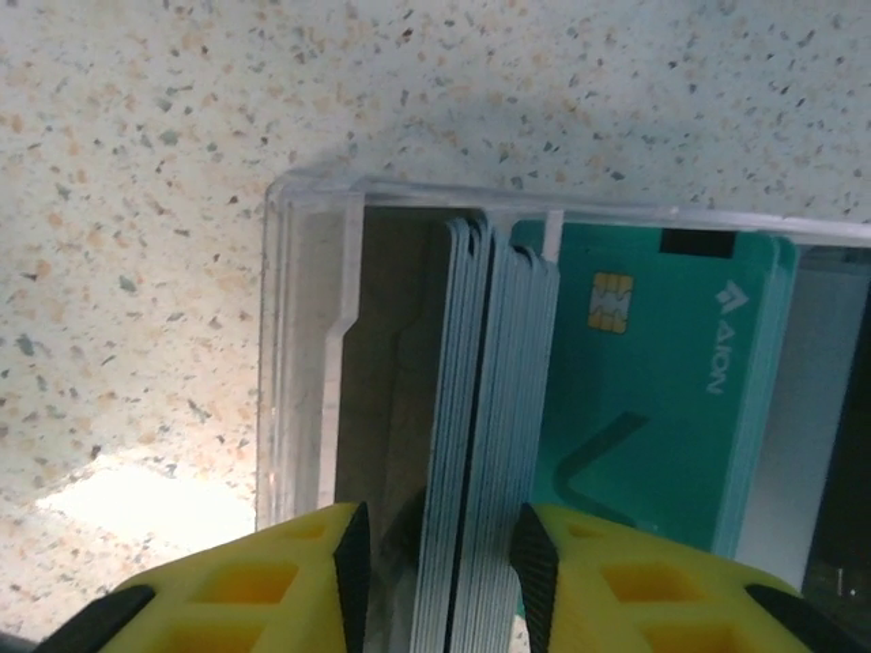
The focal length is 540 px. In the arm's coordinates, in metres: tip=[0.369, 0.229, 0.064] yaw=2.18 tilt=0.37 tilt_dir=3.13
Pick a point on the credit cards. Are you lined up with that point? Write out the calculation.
Credit cards: pixel (655, 395)
Spot straight below the gripper: (445, 529)
Offset right in the image ≈ 0.036 m
Offset up in the image ≈ 0.024 m
Image right, in the arm's axes = (cos(yaw), sin(yaw)) = (cos(2.18), sin(2.18)) = (-0.572, 0.820)
Image up, in the arm's axes = (-sin(yaw), cos(yaw)) = (-0.820, -0.572)
Move = offset right · image right + offset up · image up = 0.036 · (-0.572, 0.820) + 0.024 · (-0.820, -0.572) = (-0.040, 0.016) m
Goal = tip + move = (0.369, 0.229) + (-0.040, 0.016) = (0.329, 0.245) m
Distance to move = √((-0.040)² + 0.016²) = 0.043 m
Lined up (within 0.02 m)? 0.043 ≥ 0.02, so no
